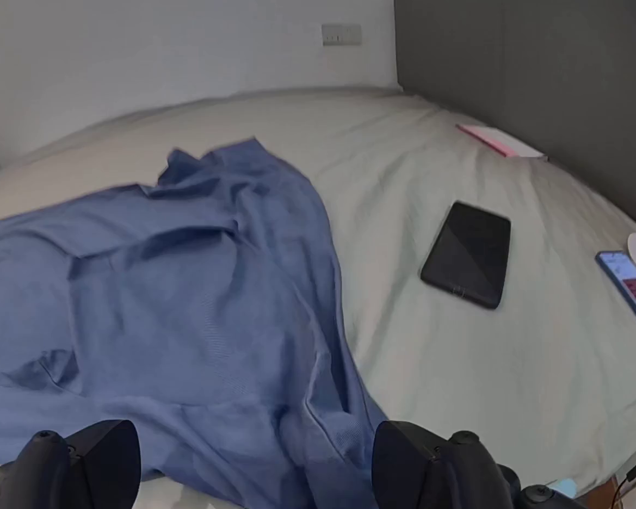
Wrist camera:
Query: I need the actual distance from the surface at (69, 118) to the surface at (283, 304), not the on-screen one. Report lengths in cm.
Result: 160.0 centimetres
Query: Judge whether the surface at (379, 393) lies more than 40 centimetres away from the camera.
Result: no
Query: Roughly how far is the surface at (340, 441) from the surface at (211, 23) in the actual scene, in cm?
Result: 146.1 centimetres
